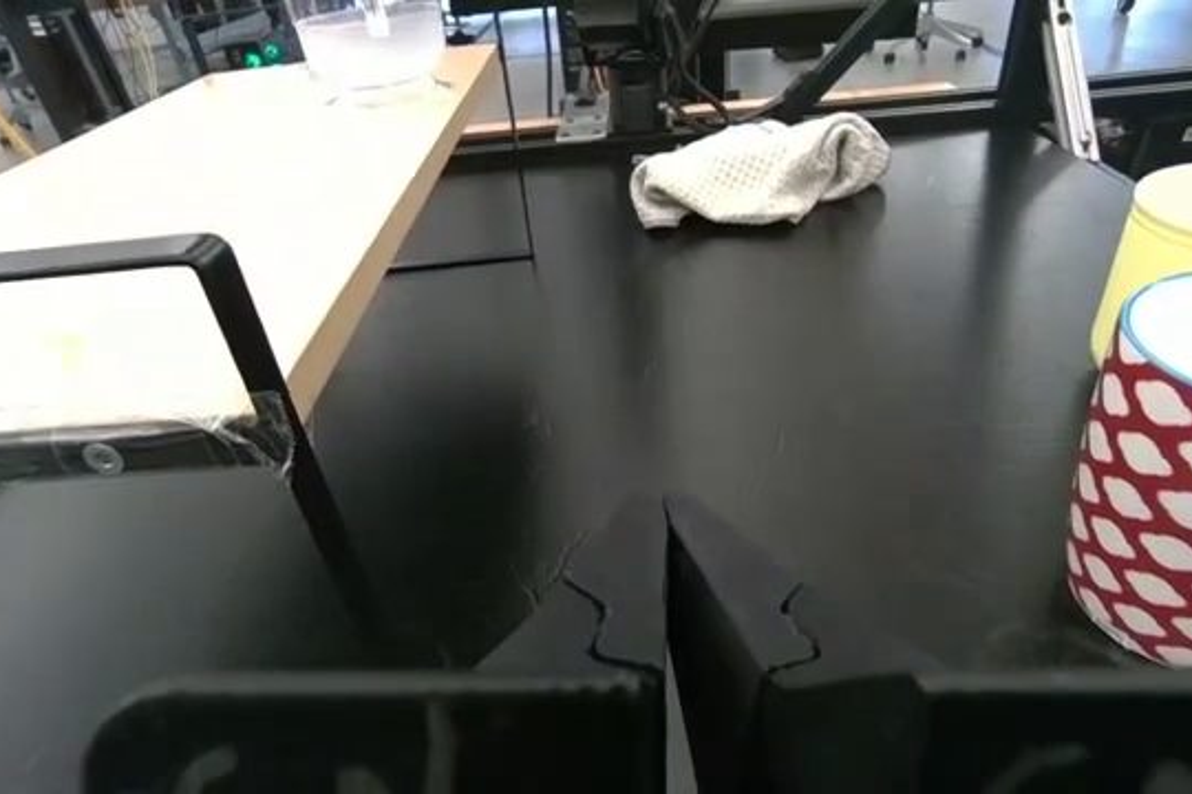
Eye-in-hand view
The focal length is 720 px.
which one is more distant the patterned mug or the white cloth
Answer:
white cloth
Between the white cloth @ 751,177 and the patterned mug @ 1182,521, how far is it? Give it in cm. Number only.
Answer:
39.4
